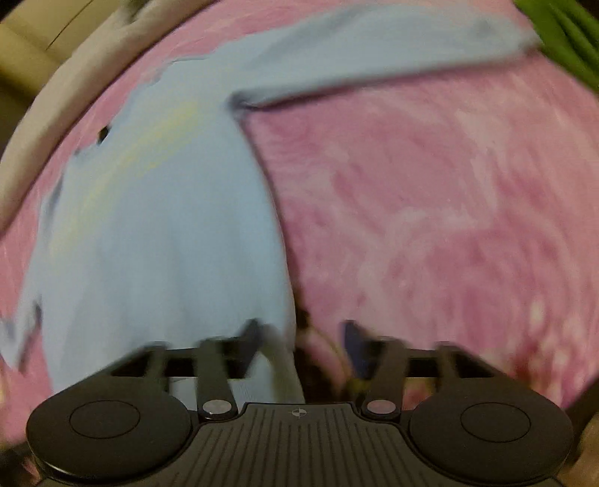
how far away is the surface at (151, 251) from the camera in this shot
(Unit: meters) 0.234 m
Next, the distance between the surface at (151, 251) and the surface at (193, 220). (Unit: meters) 0.056 m
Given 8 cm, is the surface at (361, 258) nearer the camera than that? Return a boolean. False
